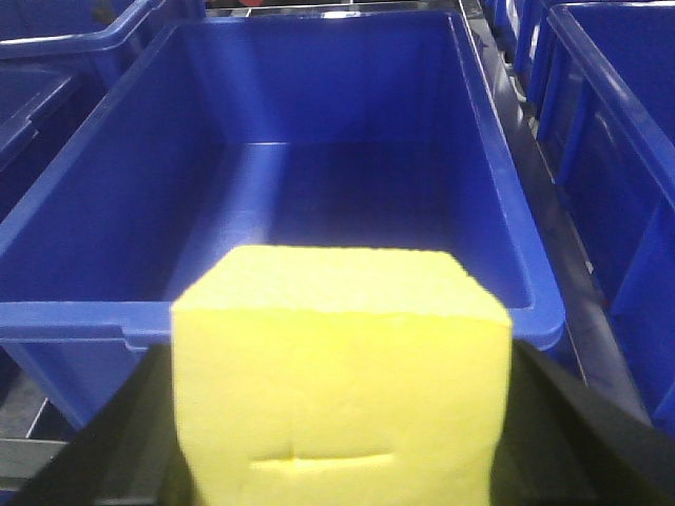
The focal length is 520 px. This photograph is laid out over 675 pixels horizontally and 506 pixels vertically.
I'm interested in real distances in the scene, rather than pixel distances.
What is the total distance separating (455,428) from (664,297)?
0.382 metres

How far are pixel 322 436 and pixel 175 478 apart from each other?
0.022 meters

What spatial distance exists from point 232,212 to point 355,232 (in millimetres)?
152

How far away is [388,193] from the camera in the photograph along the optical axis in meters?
0.642

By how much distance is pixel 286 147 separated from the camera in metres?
0.730

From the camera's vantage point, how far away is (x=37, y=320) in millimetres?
293

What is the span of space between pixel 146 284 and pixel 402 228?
0.916 feet

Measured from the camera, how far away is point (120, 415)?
0.273 feet

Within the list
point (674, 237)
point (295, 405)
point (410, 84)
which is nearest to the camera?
point (295, 405)

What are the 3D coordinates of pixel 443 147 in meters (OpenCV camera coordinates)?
(0.130, -0.108, 0.636)

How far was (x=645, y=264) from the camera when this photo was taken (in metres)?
0.420

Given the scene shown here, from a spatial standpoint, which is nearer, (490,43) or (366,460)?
(366,460)

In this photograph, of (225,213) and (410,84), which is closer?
(225,213)

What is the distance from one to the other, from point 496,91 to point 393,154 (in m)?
0.213

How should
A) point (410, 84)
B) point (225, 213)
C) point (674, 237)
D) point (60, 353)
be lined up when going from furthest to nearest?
point (410, 84) > point (225, 213) > point (674, 237) > point (60, 353)

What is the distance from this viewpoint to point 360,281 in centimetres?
8.9

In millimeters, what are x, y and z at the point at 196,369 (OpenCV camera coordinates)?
(-21, 20, 77)

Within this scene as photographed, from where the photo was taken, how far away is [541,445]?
0.081 meters

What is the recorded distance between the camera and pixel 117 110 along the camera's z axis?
482mm

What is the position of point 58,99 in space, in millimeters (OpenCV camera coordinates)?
(-274, -135, 519)

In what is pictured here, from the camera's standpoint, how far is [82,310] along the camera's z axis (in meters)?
0.296

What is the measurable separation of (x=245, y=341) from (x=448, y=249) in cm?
50.0

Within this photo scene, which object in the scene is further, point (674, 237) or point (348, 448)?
point (674, 237)
